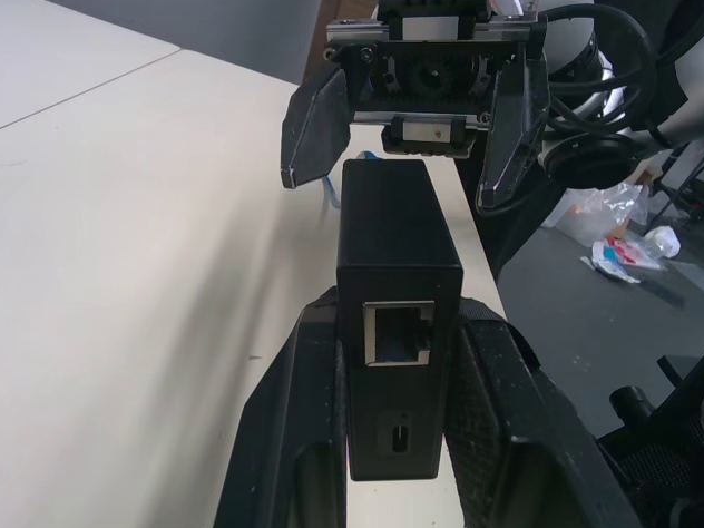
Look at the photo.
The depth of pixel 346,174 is 104 mm.
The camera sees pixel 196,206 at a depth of 306 mm.
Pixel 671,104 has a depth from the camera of 262 mm.
